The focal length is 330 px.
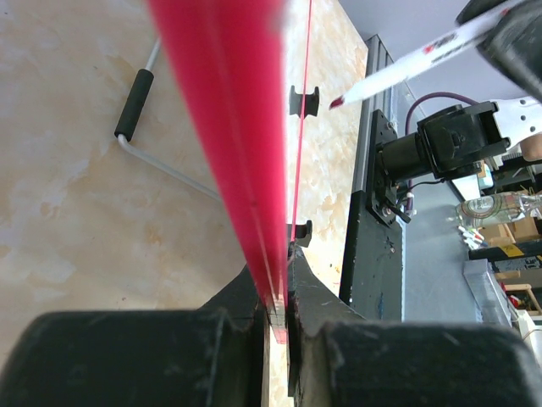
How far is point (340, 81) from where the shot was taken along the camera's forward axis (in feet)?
1.500

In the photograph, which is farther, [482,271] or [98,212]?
[482,271]

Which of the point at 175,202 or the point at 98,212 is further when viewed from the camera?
the point at 175,202

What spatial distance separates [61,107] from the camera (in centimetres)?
18.2

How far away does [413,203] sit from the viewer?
0.557m

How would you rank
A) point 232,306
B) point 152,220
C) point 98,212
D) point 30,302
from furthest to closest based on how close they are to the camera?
point 152,220 > point 98,212 > point 30,302 > point 232,306

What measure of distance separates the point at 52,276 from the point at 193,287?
3.21 inches

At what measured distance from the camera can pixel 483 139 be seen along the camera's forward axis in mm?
381

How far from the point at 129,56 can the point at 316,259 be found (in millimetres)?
233

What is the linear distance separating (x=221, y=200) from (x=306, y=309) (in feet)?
0.596

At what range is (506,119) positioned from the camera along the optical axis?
0.374 metres

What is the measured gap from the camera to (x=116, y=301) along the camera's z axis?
7.07 inches

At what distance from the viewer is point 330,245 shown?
35.1 cm

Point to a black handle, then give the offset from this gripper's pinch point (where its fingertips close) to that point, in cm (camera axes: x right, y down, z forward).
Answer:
(136, 102), offset (-9.0, -8.5, 6.3)

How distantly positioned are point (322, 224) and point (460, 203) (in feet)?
1.796

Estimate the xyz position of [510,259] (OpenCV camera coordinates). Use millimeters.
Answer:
(463, 108, 644)

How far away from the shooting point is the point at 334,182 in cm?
38.5

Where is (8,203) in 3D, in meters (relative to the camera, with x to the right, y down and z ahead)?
(-0.126, 0.000, 0.154)
